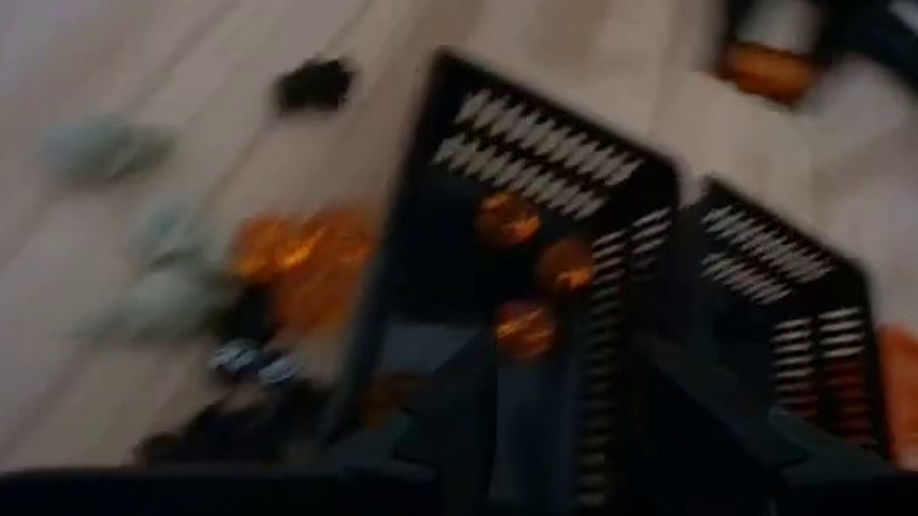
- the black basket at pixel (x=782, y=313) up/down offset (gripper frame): down 2.6 inches
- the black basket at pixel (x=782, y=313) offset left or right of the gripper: right 5.0 inches
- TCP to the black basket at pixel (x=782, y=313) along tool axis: 6.7 inches
